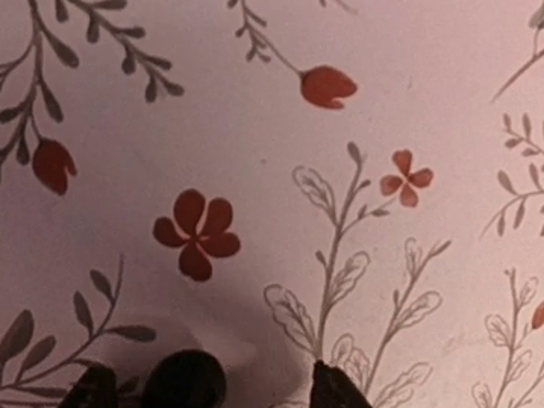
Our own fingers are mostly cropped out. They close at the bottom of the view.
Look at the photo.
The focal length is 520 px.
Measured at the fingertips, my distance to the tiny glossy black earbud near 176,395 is 0.3 in.
